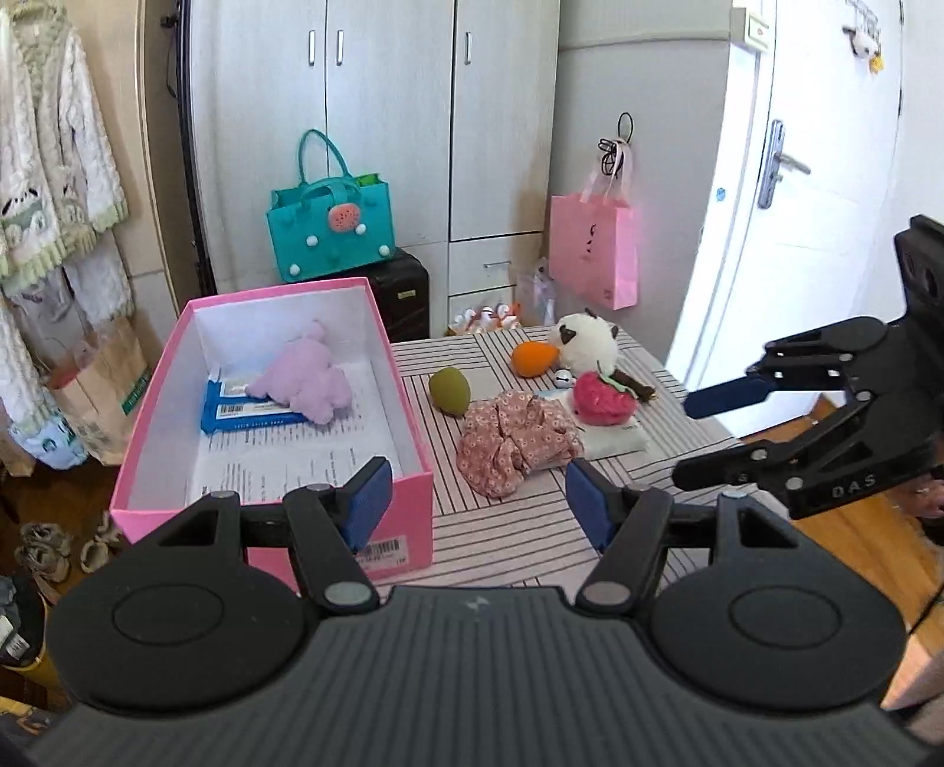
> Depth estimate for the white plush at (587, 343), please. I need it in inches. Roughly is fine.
That's 18 in.
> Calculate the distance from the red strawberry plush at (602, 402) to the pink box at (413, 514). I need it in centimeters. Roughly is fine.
Best guess: 22 cm.
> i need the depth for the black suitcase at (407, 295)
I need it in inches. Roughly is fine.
Roughly 42 in.
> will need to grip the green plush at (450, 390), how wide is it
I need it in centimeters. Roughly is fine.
Maybe 4 cm.
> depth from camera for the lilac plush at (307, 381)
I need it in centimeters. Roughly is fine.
Approximately 39 cm.
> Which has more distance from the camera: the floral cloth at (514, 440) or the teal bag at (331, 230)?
That's the teal bag.
